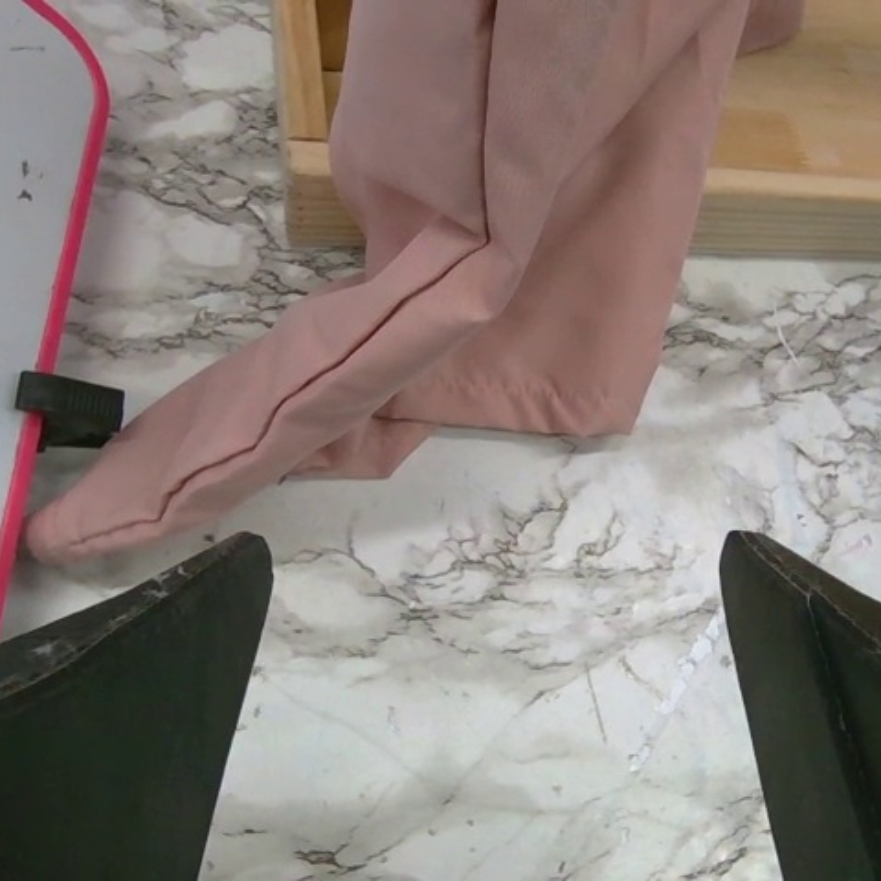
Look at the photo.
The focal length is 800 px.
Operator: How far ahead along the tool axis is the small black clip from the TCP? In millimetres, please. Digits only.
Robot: 99
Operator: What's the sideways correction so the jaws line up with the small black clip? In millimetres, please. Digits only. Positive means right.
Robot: -144
